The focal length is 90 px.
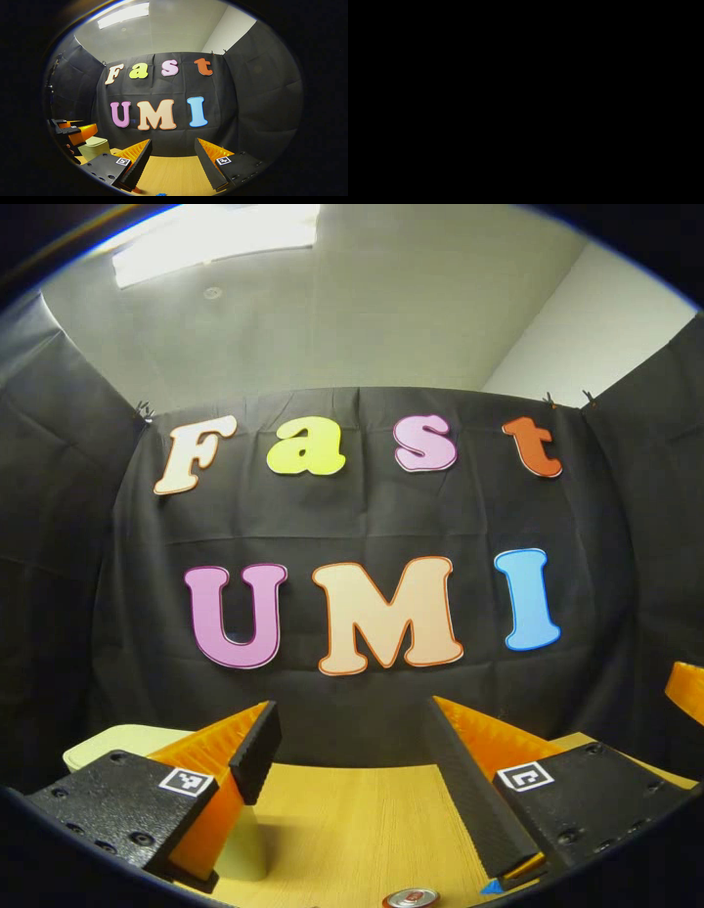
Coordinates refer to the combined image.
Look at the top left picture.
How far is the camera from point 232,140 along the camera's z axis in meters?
0.650

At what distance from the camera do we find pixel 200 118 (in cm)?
74.1

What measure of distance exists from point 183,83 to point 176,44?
78.76 inches

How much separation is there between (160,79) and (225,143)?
40.06 inches

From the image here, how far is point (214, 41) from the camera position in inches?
50.71

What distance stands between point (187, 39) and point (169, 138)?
2.560 meters

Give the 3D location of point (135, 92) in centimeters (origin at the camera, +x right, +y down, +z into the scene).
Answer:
(-41.8, -9.5, 84.4)

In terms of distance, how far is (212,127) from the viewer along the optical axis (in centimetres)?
71.1

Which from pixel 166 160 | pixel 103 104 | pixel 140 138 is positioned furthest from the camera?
pixel 103 104

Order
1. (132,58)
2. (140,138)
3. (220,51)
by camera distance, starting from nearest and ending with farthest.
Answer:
(140,138) < (132,58) < (220,51)

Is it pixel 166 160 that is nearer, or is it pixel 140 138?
pixel 166 160

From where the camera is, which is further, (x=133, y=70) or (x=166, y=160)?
(x=133, y=70)

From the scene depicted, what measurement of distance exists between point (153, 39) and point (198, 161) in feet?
9.202

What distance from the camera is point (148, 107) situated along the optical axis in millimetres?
797

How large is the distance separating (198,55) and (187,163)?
4.568ft

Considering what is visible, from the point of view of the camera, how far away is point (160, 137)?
72.1 centimetres

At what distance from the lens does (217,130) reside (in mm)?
698

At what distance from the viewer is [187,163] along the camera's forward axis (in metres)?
0.550

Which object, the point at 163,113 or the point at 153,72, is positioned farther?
the point at 153,72

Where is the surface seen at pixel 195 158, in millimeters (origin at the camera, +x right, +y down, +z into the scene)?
(194, 610, 602)

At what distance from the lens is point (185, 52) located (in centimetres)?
100.9

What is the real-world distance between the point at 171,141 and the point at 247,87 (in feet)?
3.105

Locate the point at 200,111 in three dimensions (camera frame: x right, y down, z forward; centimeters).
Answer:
(23.3, 11.2, 75.9)
